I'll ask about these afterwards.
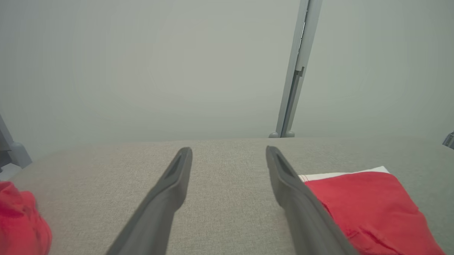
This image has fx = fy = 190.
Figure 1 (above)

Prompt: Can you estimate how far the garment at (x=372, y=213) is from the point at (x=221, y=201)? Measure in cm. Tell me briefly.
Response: Approximately 18.1 centimetres.

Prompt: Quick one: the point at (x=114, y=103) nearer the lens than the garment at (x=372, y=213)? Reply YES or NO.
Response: NO

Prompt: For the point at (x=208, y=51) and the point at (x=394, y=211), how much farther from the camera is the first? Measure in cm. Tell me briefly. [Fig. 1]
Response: It's 41.6 centimetres deeper.

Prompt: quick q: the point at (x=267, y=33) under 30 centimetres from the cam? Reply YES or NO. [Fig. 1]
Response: NO

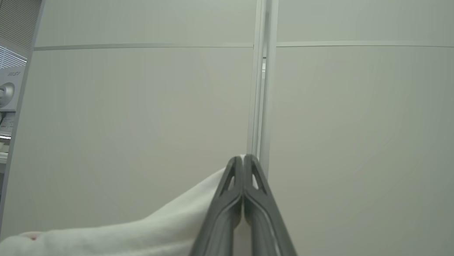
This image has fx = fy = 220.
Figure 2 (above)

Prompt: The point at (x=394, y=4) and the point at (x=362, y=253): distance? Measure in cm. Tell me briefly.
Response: Close to 83.3 centimetres.

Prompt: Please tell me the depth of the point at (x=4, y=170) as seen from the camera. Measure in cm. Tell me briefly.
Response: It's roughly 88.5 centimetres from the lens.

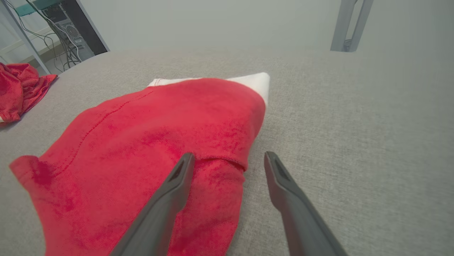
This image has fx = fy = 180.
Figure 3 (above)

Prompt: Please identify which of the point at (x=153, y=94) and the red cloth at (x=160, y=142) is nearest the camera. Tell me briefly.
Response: Pretty sure it's the red cloth at (x=160, y=142).

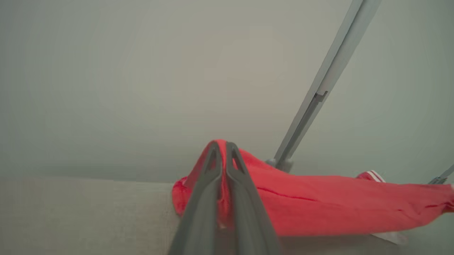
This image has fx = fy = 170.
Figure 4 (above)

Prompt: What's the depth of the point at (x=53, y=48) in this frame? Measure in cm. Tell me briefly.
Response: It's roughly 32.9 centimetres from the lens.

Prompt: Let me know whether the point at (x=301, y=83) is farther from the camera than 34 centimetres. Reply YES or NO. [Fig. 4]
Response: YES

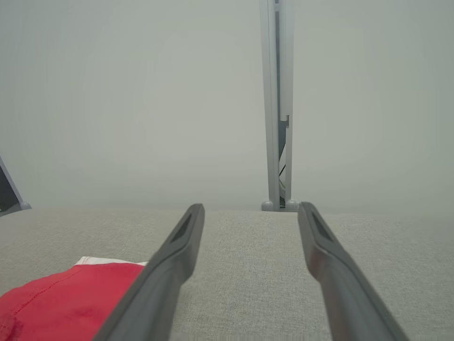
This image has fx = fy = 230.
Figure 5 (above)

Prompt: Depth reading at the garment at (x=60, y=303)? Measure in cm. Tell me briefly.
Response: I'd say 21.5 centimetres.

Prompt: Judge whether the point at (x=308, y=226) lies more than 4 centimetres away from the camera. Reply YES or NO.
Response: YES

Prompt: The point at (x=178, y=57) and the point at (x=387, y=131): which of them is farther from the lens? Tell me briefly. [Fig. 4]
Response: Farther: the point at (x=387, y=131)

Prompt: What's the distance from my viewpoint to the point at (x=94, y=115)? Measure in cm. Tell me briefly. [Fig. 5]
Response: Close to 76.0 centimetres.

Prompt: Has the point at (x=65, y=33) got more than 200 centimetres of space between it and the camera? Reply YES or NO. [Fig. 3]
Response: NO

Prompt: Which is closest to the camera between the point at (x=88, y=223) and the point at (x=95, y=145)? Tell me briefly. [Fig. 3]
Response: I'd say the point at (x=88, y=223).

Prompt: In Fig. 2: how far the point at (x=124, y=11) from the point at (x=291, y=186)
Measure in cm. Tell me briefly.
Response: Just about 98.1 centimetres.

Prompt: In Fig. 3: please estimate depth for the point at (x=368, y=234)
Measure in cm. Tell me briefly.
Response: Maybe 10.0 centimetres.

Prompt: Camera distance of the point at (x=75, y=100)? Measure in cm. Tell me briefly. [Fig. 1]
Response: I'd estimate 60.8 centimetres.

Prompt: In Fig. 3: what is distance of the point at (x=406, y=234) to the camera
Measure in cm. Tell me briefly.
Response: I'd estimate 9.6 centimetres.

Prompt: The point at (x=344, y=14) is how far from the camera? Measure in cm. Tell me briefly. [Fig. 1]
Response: About 61.3 centimetres from the camera.

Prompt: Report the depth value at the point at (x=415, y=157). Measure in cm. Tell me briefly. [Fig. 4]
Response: It's 77.6 centimetres away.

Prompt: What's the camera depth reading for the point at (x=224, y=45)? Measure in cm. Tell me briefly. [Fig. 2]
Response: 83.2 centimetres from the camera.

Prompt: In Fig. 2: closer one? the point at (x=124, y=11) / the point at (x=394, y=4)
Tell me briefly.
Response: The point at (x=394, y=4) is closest.

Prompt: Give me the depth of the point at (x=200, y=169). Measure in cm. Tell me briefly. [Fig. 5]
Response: Estimated at 74.7 centimetres.

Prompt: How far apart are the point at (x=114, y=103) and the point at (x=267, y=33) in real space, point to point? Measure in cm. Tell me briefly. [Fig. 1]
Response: approx 55.6 centimetres

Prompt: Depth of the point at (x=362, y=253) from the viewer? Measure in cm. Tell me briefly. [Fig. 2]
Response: Estimated at 58.3 centimetres.

